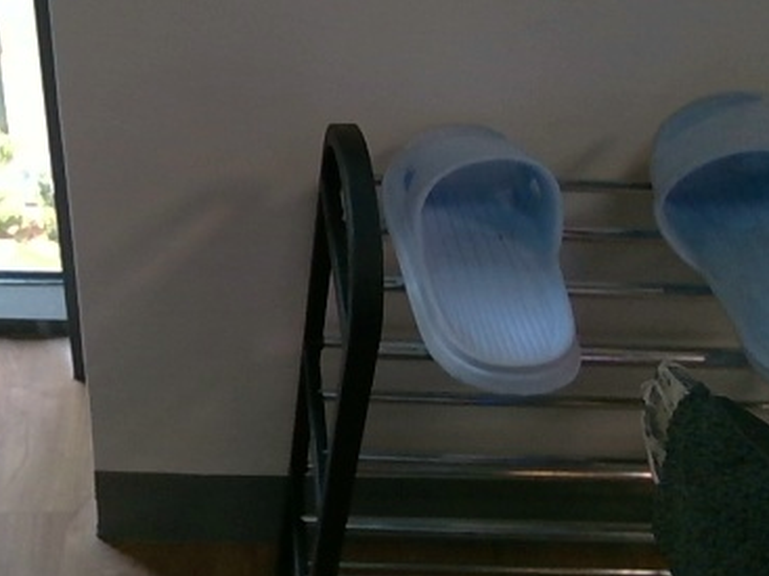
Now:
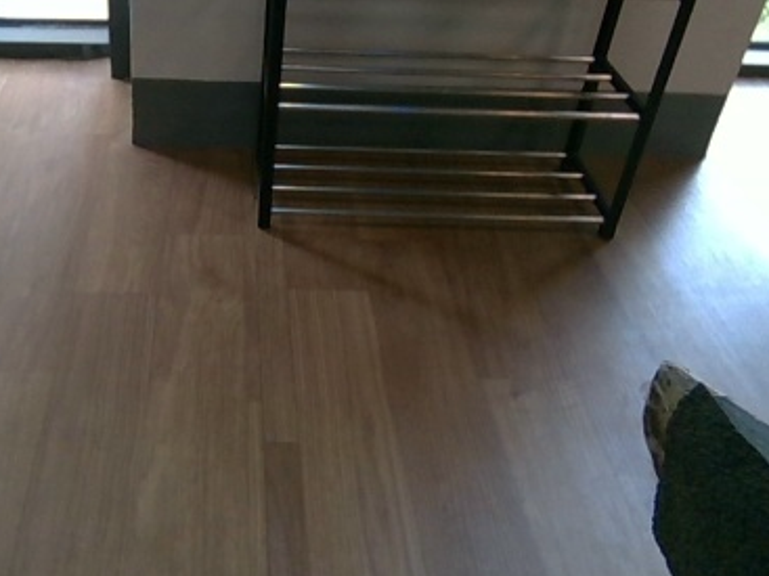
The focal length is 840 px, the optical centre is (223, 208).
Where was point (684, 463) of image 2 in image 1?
on the gripper
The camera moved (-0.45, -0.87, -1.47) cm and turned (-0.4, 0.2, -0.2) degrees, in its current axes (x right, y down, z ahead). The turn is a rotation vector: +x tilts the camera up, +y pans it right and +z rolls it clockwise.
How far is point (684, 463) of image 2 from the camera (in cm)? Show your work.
Match in image 1: it moves with the camera, so can't triangulate
Estimated depth ≈ 8.8 cm
